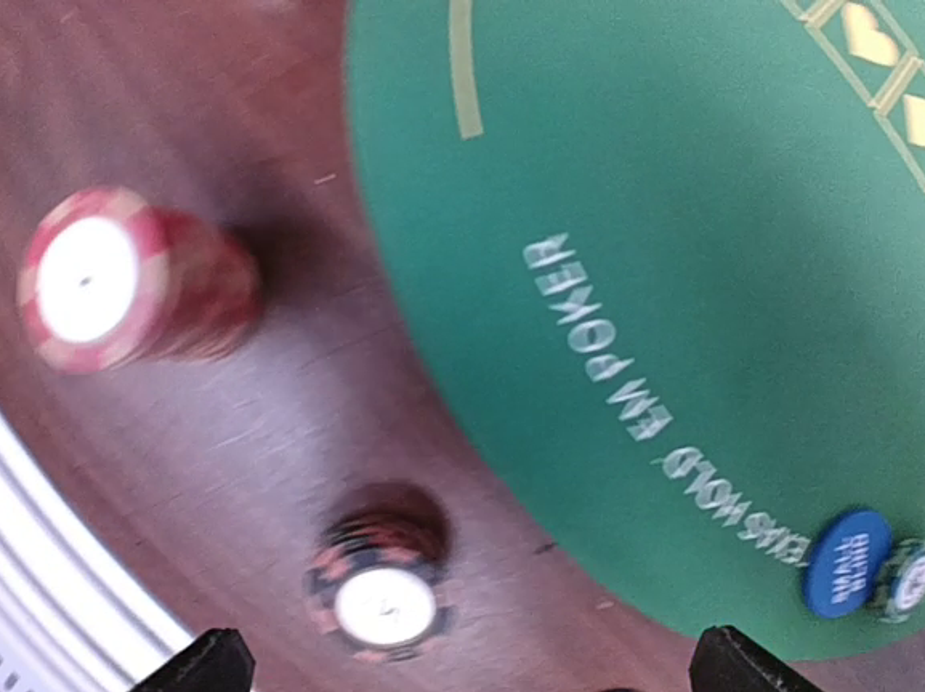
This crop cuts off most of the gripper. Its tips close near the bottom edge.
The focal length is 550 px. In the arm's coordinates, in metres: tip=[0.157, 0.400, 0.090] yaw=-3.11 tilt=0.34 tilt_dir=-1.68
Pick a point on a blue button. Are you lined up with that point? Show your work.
Blue button: at (848, 553)
Where the gripper would land: (459, 534)
Offset right in the image ≈ 0.156 m
Offset up in the image ≈ -0.025 m
Image right, in the arm's axes = (cos(yaw), sin(yaw)) = (cos(-3.11), sin(-3.11)) = (-1.000, -0.032)
Image up, in the arm's axes = (-sin(yaw), cos(yaw)) = (0.032, -1.000)
Move = offset right * image right + offset up * image up = 0.156 * (-1.000, -0.032) + (-0.025) * (0.032, -1.000) = (-0.157, 0.020) m
Goal = tip + move = (0.157, 0.400) + (-0.157, 0.020) = (0.000, 0.420) m
Distance to move = sqrt((-0.157)^2 + 0.020^2) = 0.158 m
Lined up (within 0.02 m)? 0.158 >= 0.02, so no
